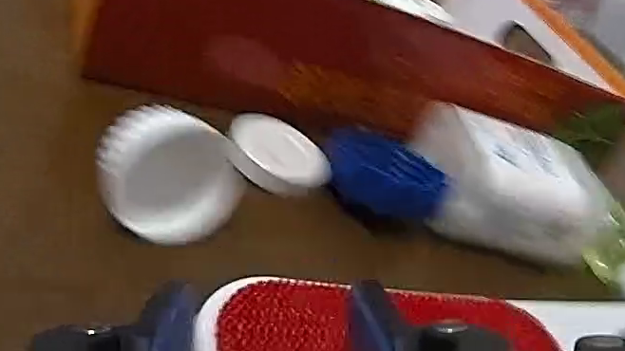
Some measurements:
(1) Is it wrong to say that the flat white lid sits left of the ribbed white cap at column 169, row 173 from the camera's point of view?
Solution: yes
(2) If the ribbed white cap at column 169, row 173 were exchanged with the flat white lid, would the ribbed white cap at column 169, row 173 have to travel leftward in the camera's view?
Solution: no
